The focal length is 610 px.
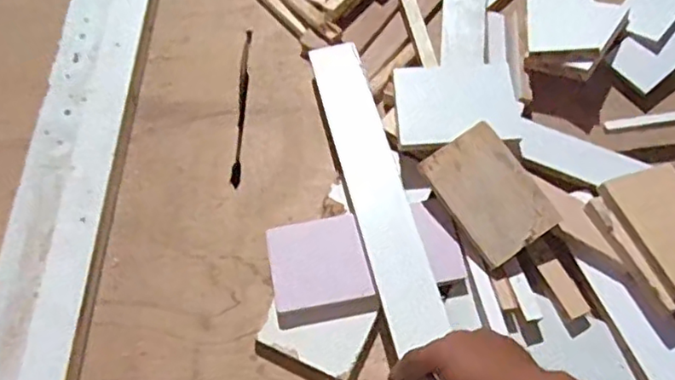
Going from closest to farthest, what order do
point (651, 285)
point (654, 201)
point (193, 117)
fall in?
1. point (651, 285)
2. point (654, 201)
3. point (193, 117)

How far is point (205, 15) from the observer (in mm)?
879

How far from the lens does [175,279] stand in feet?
2.466

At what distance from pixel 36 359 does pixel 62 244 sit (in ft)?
0.428

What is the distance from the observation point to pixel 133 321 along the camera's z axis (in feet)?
2.383

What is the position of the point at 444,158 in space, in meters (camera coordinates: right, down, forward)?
(0.125, -0.037, 0.710)

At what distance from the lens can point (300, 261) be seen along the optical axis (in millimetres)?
709

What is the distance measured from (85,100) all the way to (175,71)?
12.5 cm

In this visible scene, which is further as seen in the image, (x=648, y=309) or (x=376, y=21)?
(x=376, y=21)

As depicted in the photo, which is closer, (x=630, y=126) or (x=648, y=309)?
(x=648, y=309)

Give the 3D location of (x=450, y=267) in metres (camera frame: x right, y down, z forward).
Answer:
(0.131, 0.090, 0.708)

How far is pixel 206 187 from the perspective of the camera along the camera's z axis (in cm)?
80.8

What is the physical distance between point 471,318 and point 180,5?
591 millimetres

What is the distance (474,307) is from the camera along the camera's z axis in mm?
684

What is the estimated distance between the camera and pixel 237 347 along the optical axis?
2.319 ft

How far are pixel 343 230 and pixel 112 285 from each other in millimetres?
288

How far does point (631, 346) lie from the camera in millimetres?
659

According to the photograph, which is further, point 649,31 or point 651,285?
point 649,31

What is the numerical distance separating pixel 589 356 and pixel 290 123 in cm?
46.7

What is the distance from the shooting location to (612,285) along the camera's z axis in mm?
679

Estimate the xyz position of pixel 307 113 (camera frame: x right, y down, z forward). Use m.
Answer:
(-0.041, -0.104, 0.832)

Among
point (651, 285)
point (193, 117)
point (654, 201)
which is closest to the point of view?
point (651, 285)

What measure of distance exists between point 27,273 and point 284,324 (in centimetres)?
30.9
